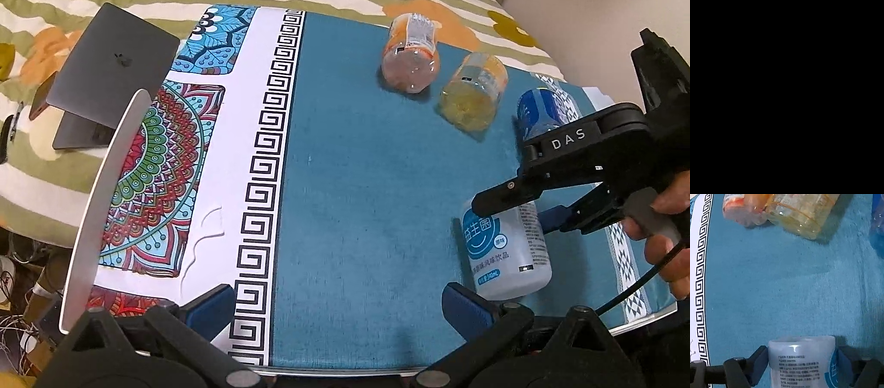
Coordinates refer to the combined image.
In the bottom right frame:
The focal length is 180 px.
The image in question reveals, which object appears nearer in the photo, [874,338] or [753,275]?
[874,338]

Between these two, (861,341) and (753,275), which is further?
(753,275)

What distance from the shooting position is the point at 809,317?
184 mm

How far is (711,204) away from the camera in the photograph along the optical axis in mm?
289

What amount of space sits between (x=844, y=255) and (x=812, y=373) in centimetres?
11.4

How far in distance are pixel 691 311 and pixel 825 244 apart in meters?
0.240

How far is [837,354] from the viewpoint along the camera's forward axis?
12.4 centimetres

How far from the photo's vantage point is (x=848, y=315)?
16.5 cm

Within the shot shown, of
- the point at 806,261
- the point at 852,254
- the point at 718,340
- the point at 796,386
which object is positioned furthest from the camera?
the point at 718,340

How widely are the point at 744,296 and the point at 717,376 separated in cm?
14.6

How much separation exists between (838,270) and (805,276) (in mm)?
35

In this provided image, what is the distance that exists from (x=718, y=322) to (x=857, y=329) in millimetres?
184

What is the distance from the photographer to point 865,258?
16.2cm

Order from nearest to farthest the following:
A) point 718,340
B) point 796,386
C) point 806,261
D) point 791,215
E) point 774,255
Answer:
point 796,386, point 791,215, point 806,261, point 774,255, point 718,340

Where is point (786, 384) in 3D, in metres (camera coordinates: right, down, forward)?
(-0.001, 0.064, 0.116)

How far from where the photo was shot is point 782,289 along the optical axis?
20.2cm

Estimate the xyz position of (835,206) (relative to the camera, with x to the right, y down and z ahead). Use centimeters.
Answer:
(5.1, -9.2, 17.9)

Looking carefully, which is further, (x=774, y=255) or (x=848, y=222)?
(x=774, y=255)

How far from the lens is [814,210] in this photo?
0.482 feet

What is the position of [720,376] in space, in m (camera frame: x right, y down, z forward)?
(-0.037, 0.045, 0.087)

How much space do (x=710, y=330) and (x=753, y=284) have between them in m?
0.103

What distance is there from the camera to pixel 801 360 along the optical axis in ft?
0.375

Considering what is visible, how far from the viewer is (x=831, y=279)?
176 mm
